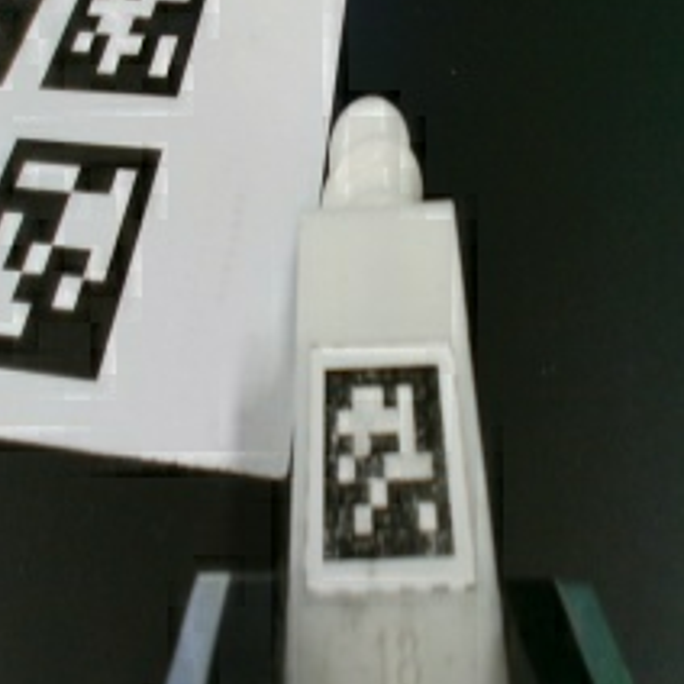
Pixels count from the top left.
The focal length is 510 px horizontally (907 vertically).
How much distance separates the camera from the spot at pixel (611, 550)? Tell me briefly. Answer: 10.4 cm or so.
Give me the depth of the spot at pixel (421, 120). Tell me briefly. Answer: It's 15.3 cm away.
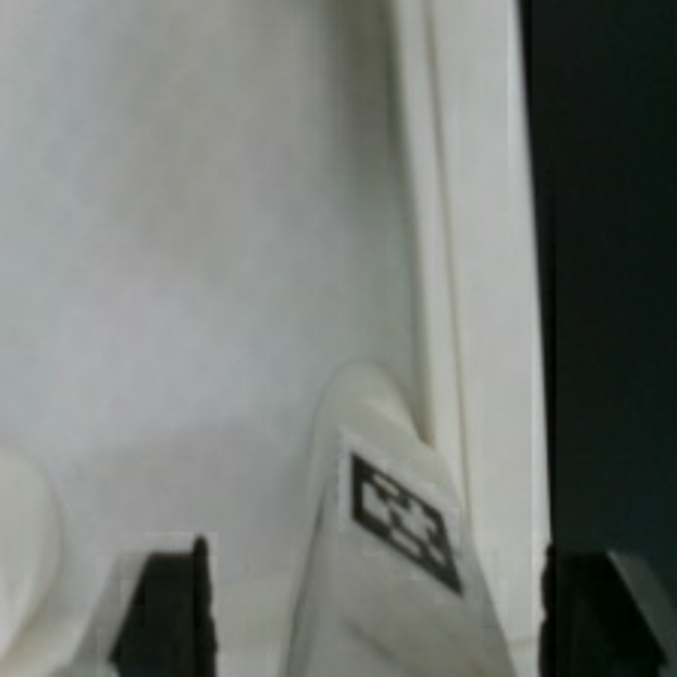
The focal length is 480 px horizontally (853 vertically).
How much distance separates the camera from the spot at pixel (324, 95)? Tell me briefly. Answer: 14.1 cm or so.
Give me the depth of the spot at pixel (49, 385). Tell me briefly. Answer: It's 14.9 cm away.
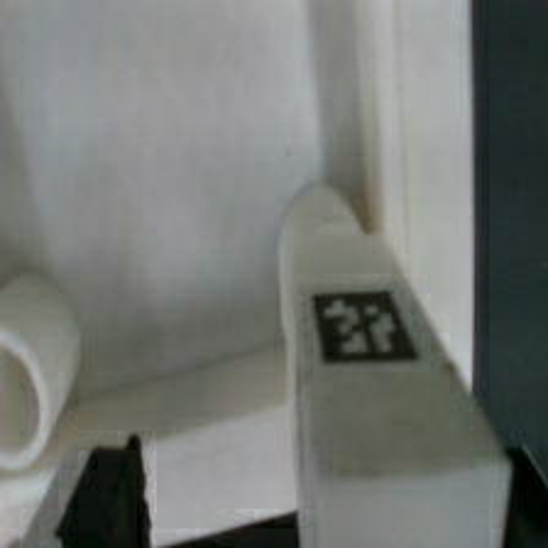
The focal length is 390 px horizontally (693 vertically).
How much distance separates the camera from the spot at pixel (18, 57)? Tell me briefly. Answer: 13.4 cm or so.
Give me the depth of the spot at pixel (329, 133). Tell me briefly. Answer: It's 14.2 cm away.
